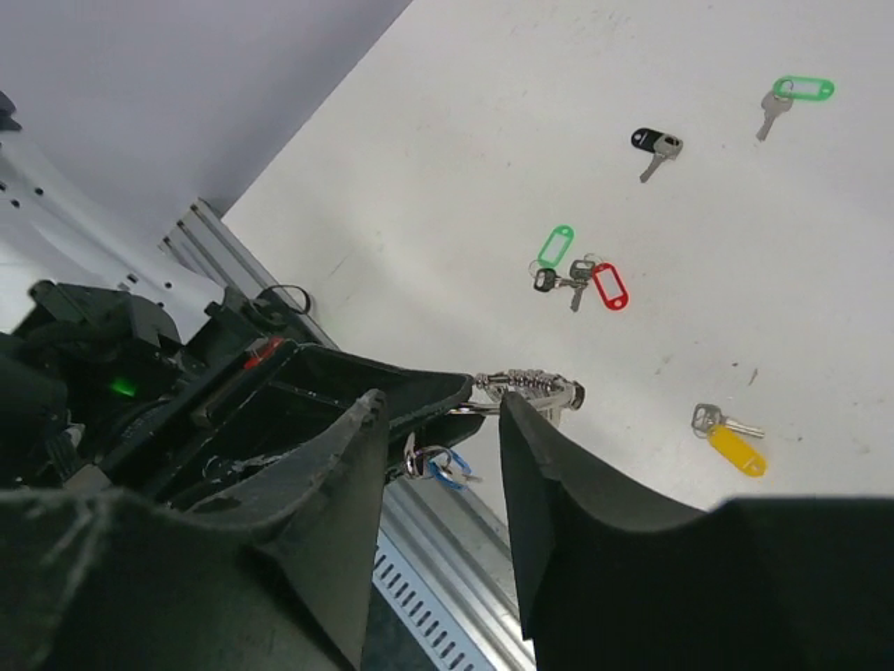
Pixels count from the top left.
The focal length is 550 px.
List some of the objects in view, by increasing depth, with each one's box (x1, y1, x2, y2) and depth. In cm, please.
1. key with yellow tag: [691, 404, 767, 477], 42.9 cm
2. key with red tag: [592, 261, 629, 310], 50.7 cm
3. key with black tag: [631, 129, 683, 183], 52.2 cm

